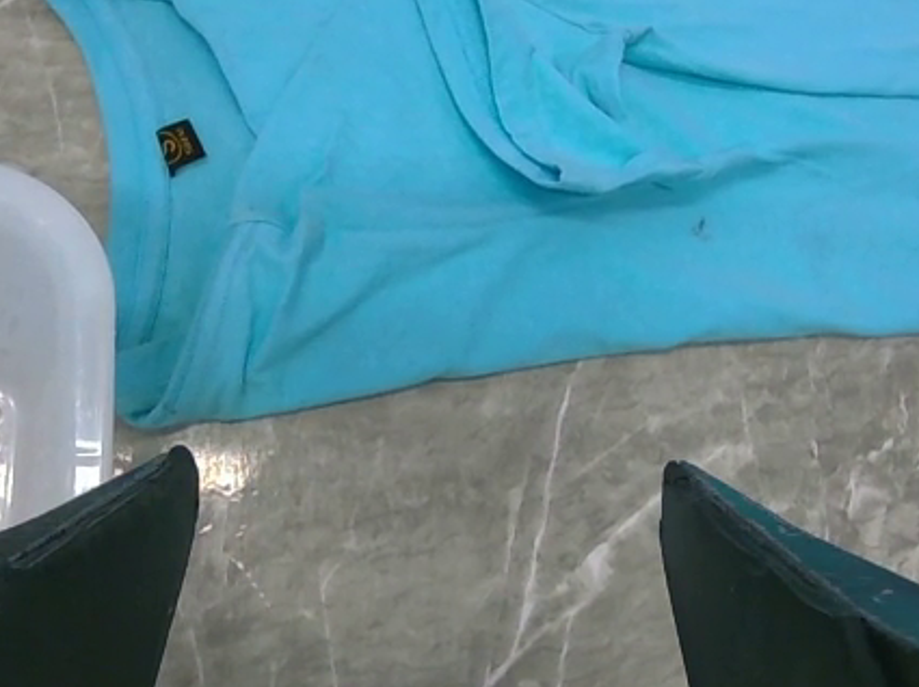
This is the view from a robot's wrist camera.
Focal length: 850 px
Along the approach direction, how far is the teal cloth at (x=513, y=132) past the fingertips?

About 24.0 centimetres

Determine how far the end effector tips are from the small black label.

About 23.5 centimetres

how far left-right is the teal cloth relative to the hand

Right 2.6 centimetres

